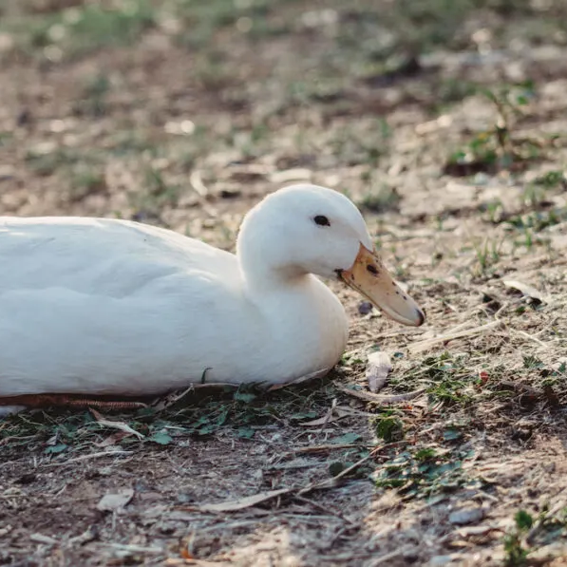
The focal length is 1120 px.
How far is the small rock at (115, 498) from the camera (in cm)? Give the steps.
Endpoints: (95, 506), (133, 496)
Physical size ≈ 12.7 cm
Size in pixels = √((133 - 95)² + (506 - 496)²) = 39 px
Depth = focal length × physical size / size in pixels = 1120 × 12.7 / 39 = 364.7 cm
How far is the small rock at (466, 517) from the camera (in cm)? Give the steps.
Endpoints: (448, 519), (484, 512)
Physical size ≈ 11.0 cm
Size in pixels = √((484 - 448)² + (519 - 512)²) = 37 px
Depth = focal length × physical size / size in pixels = 1120 × 11.0 / 37 = 333.0 cm
